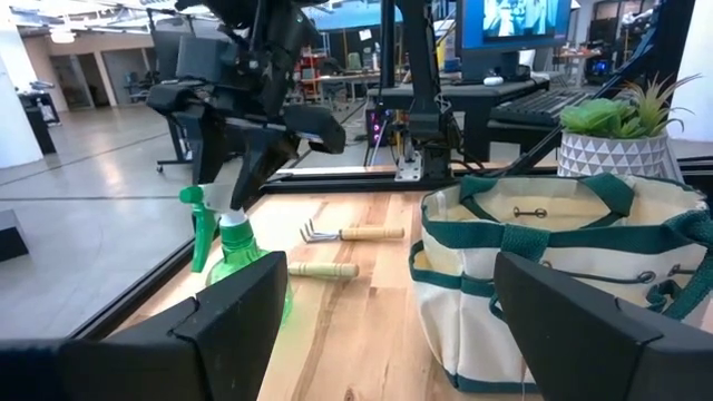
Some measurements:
Weighing the bag at pixel 617,228 against the green spray bottle at pixel 206,196, the one closer to the hand is the bag.
